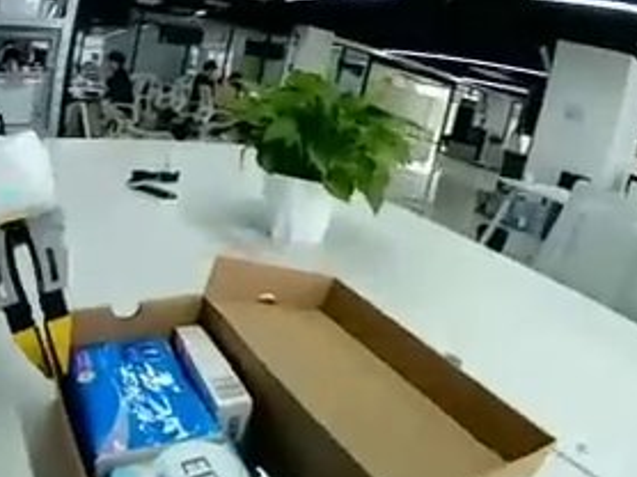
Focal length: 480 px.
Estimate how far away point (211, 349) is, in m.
0.399
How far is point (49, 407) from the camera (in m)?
0.356
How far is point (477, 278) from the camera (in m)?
0.983
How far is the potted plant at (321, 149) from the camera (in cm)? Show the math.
Actual span ≈ 26.0 cm
Opposite edges: (266, 174), (394, 117)
Span in pixels = sqrt((394 - 266)^2 + (174 - 117)^2) = 140 px
Depth = focal length * actual span / span in pixels = 480 * 26.0 / 140 = 89.1 cm
